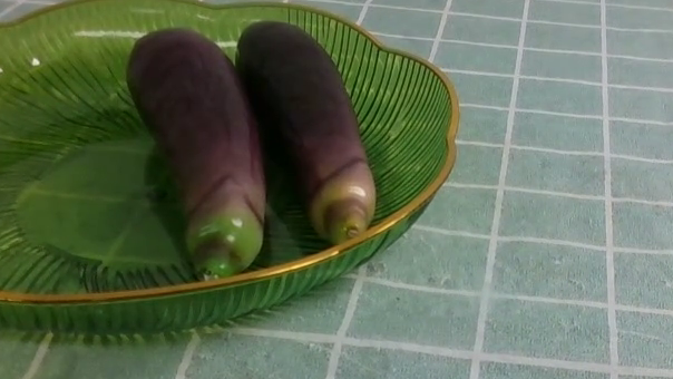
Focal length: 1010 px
Query: Between the spot at pixel (x=280, y=334) and the spot at pixel (x=81, y=224), what's the distance (millimetres)?
Result: 110
Query: Is distance camera to the spot at pixel (x=322, y=182) smaller than 800 mm? Write 1 for yes and 0 for no.
Result: 1
Query: What depth does the camera see the spot at pixel (x=607, y=87) at (millimetres)?
Result: 544
Query: which one is more distant the spot at pixel (x=451, y=130) or the spot at pixel (x=65, y=132)
Result: spot at pixel (x=65, y=132)
Query: In this image, which is closer: the spot at pixel (x=280, y=334) or the spot at pixel (x=81, y=224)?
Result: spot at pixel (x=280, y=334)
Query: I want to know how far the spot at pixel (x=213, y=119) is from the camera. I need it in millimetres.
Result: 420
Query: How far from the spot at pixel (x=607, y=87) is the spot at pixel (x=65, y=132) (millimetres)?
Result: 275
Query: What's the distance between the spot at pixel (x=322, y=182) and the spot at pixel (x=213, y=119) (millimetres)?
Result: 54
